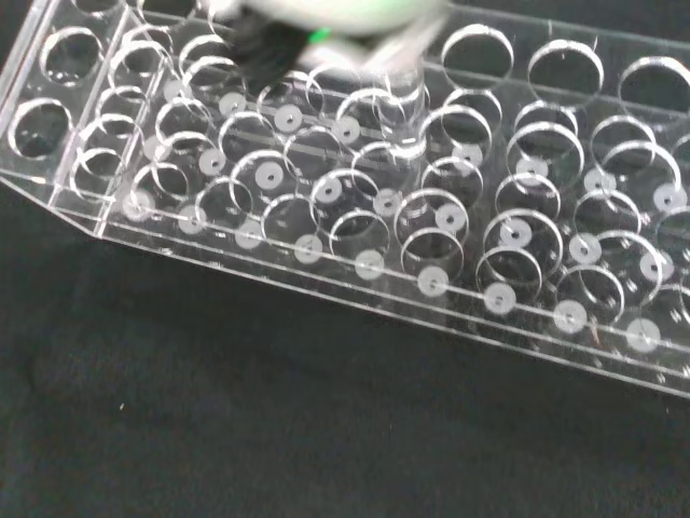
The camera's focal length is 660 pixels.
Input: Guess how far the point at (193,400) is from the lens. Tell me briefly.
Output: It's about 0.238 metres away.
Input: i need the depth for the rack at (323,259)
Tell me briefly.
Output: Roughly 0.245 metres from the viewpoint.
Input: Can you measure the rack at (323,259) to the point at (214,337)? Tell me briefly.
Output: They're about 0.050 metres apart.
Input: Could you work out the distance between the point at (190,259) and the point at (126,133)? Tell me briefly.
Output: That's roughly 0.055 metres.
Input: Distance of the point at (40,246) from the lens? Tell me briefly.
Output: The depth is 0.263 metres.
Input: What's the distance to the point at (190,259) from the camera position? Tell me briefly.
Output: I'd estimate 0.253 metres.
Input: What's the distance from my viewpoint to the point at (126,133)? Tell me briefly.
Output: I'd say 0.256 metres.
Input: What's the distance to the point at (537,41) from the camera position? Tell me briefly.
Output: Its depth is about 0.182 metres.
